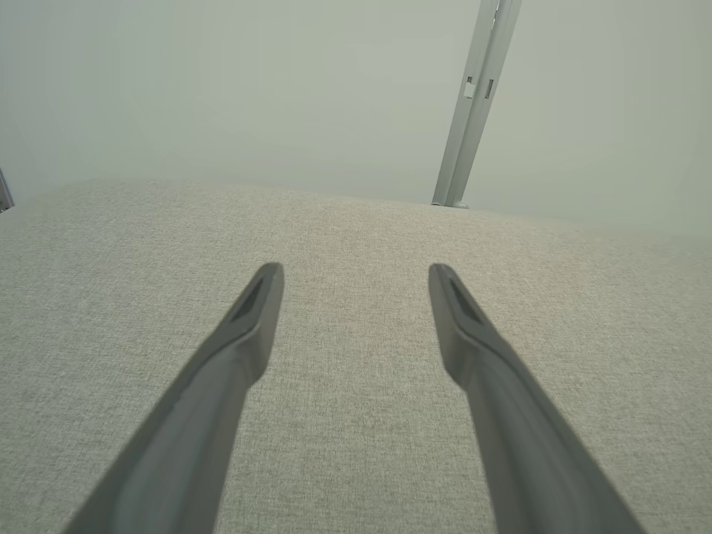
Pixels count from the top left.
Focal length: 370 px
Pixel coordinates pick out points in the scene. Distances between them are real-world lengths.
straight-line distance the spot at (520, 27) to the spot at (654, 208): 54.6 centimeters.
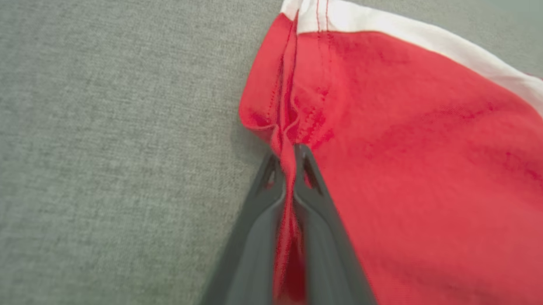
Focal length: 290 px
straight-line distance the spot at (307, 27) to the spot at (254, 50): 3.4 centimeters.
